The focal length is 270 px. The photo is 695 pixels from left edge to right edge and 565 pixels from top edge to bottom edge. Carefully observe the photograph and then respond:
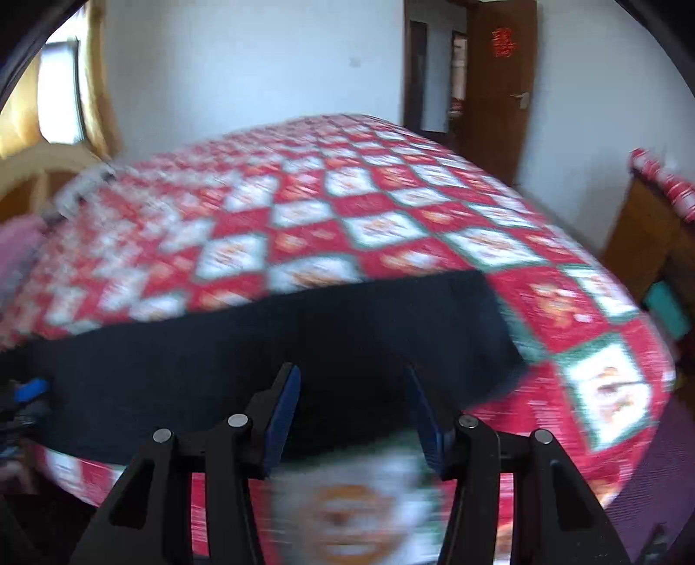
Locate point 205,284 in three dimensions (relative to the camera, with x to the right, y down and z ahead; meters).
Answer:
(-0.164, -0.017, 0.271)

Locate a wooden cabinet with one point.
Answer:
(647, 235)

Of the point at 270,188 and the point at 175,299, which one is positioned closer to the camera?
the point at 175,299

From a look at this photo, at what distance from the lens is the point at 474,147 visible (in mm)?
2247

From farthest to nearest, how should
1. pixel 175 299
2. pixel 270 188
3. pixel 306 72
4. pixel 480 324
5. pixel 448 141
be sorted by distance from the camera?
pixel 448 141, pixel 306 72, pixel 270 188, pixel 175 299, pixel 480 324

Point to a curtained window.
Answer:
(61,96)

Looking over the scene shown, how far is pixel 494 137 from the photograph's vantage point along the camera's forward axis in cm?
189.9

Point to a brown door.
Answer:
(500, 87)

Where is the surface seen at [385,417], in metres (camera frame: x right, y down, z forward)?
(0.020, 0.068, 0.141)

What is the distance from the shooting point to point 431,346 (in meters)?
0.171

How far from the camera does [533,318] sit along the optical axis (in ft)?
0.545

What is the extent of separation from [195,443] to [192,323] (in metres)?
0.197

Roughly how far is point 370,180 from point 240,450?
20.19 inches

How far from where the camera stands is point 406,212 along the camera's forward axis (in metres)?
0.360

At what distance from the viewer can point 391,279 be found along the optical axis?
0.230 meters

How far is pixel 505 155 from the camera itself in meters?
1.860

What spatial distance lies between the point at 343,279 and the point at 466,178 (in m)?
0.461

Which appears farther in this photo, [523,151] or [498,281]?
[523,151]

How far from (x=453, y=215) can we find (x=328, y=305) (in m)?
0.232

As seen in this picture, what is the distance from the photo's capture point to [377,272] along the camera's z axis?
25.0cm
